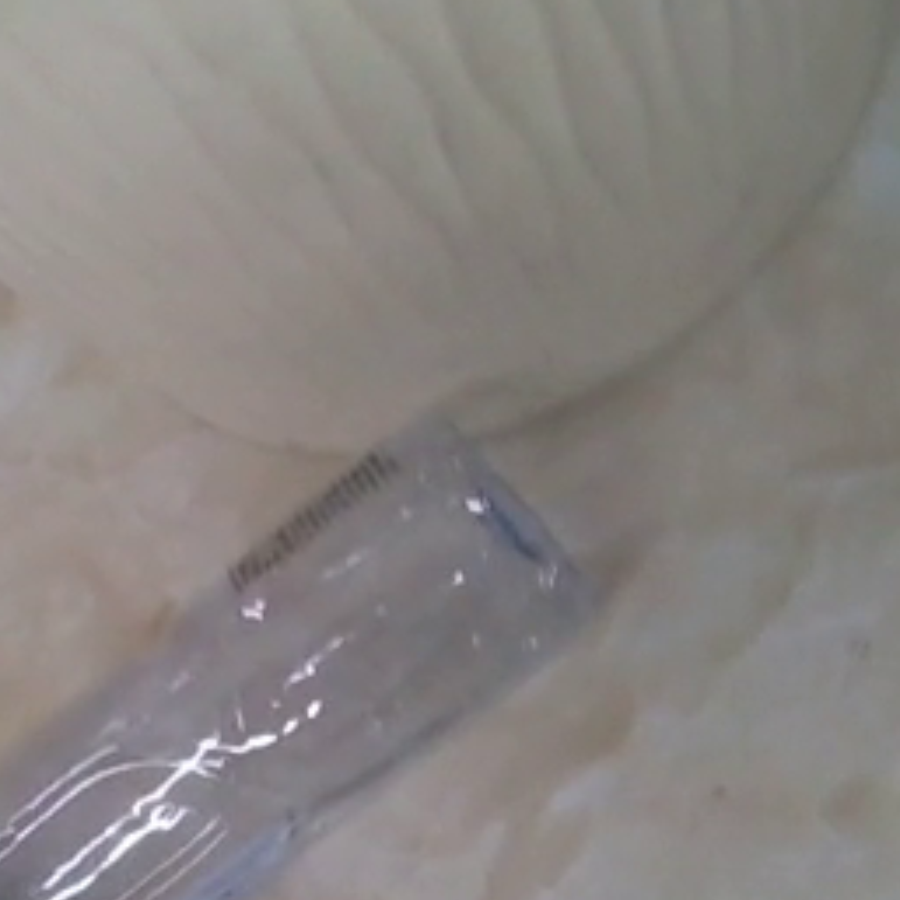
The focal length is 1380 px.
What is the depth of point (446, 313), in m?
0.273
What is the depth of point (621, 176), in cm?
25.3
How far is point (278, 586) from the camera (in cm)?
28.3
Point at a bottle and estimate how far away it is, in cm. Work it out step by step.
Pixel: (414, 590)
Edges: (123, 674), (282, 870)
Span in pixels = √((282 − 123)² + (870 − 674)²) = 252 px
Actual span ≈ 5.7 cm
Depth = focal length × actual span ÷ span in pixels = 1380 × 5.7 ÷ 252 = 31.2 cm
